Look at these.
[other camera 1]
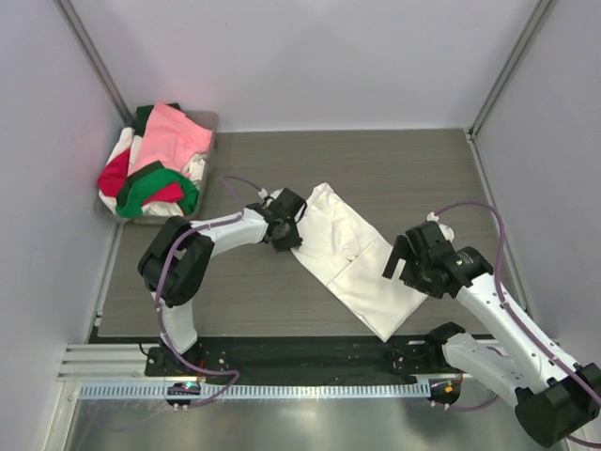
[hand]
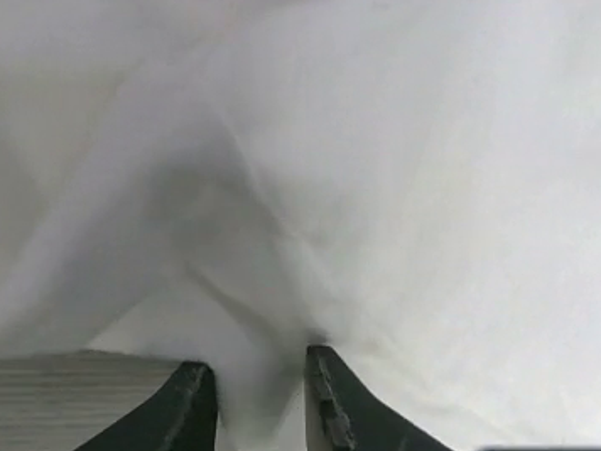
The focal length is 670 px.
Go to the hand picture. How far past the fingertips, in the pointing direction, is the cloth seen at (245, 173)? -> About 1.5 centimeters.
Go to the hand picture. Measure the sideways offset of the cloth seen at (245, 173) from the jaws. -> 0.3 centimeters left.
